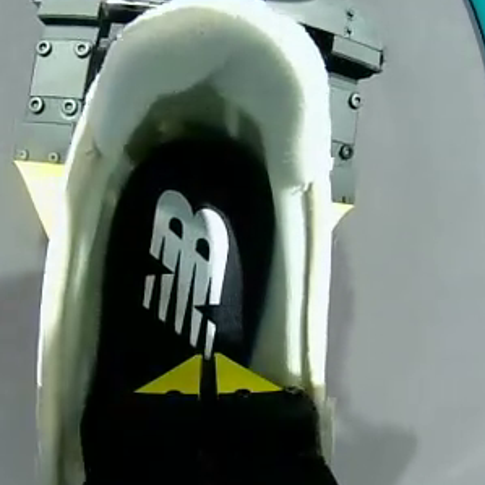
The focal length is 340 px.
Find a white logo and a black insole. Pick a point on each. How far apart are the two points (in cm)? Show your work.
White logo: at (188, 240), depth ≈ 12.3 cm
Black insole: at (195, 206), depth ≈ 12.3 cm
Gap in the image plane ≈ 1.2 cm
Depth gap = 12.3 - 12.3 = 0.0 cm
Distance = √(gap in the image plane² + depth gap²) = √(1.2² + 0.0²) = 1.2 cm
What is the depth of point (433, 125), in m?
0.185
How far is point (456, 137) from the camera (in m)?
0.187
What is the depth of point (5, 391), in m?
0.148
